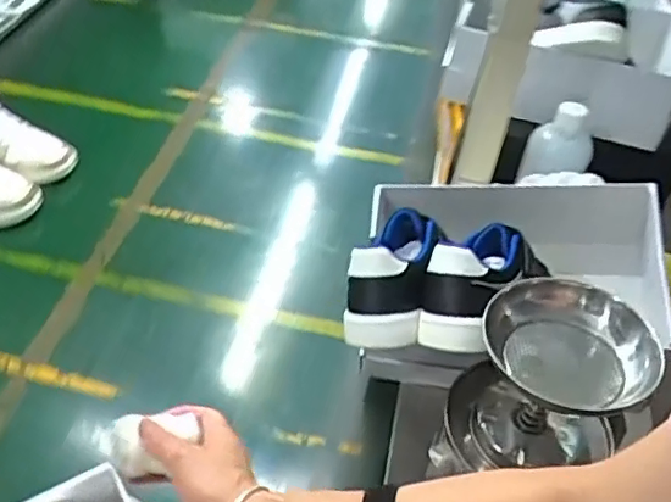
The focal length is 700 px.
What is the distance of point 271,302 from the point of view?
91.5 centimetres

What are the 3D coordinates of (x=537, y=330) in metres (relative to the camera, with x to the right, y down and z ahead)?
(0.163, 0.065, 0.567)

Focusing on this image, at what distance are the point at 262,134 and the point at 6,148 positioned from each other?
1.312 feet

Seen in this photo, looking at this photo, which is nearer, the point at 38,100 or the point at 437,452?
the point at 437,452

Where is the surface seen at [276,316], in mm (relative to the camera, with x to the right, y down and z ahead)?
(-73, 80, 862)

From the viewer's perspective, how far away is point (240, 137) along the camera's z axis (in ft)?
3.940

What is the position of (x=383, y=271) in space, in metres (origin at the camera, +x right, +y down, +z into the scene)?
(0.042, 0.017, 0.609)

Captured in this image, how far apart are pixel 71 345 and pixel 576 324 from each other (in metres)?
0.657

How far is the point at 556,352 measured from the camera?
0.558m

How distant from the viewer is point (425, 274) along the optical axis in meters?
0.605

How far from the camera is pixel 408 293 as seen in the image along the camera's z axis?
23.86 inches

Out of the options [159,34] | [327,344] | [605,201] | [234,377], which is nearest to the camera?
[605,201]

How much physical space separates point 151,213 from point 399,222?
433mm

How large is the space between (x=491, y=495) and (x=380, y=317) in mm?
218

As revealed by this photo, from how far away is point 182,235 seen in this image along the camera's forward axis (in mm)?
974

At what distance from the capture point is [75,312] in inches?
35.60

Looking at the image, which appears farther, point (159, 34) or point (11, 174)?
point (159, 34)

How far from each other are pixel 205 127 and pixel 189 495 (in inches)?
32.68

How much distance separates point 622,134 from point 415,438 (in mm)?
583

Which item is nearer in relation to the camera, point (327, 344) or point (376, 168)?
point (327, 344)

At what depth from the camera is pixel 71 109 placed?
4.143ft

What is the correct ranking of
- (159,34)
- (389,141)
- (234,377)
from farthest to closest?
(159,34), (389,141), (234,377)

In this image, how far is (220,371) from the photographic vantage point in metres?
0.934
